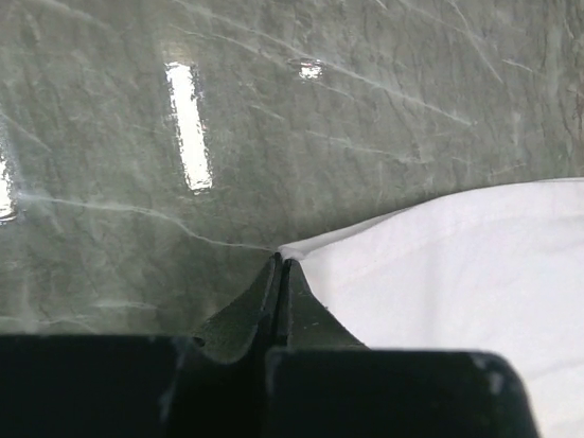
depth from camera for the spot at (x=42, y=246)
Answer:
approx. 177 millimetres
Quick one: the spot at (x=212, y=28) nearer the lens than the spot at (x=472, y=333)?
Answer:
yes
Could you work out the distance between the spot at (x=19, y=41) and the spot at (x=212, y=28)?
Answer:
approx. 79 millimetres
Guess how far the spot at (x=413, y=169) is from the lens.
Answer:
approx. 251 millimetres
